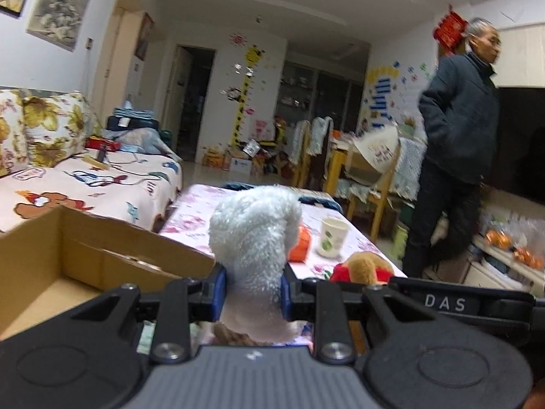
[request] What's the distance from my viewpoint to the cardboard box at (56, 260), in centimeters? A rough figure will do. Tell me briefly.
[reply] In camera coordinates, the cardboard box at (56, 260) has a depth of 27 centimeters.
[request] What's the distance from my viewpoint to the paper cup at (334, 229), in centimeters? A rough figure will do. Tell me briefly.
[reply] In camera coordinates, the paper cup at (334, 229) has a depth of 58 centimeters.
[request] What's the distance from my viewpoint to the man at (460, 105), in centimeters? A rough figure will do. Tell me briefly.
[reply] In camera coordinates, the man at (460, 105) has a depth of 87 centimeters.
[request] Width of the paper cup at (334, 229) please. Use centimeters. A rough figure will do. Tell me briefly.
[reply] Width-wise, the paper cup at (334, 229) comes in at 5 centimeters.
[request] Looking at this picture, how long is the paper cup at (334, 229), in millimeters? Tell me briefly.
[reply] In real life, the paper cup at (334, 229) is about 88 millimeters long.
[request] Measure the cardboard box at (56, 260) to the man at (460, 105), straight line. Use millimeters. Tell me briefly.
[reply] The estimated distance from the man at (460, 105) to the cardboard box at (56, 260) is 1291 millimeters.
